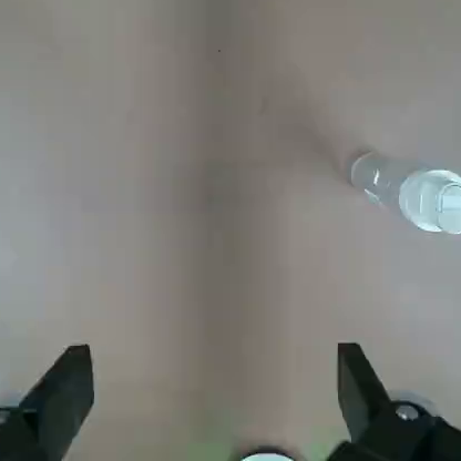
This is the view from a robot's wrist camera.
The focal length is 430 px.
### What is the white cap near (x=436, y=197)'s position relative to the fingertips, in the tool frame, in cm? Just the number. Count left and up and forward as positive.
(-18.2, +2.7, +23.3)

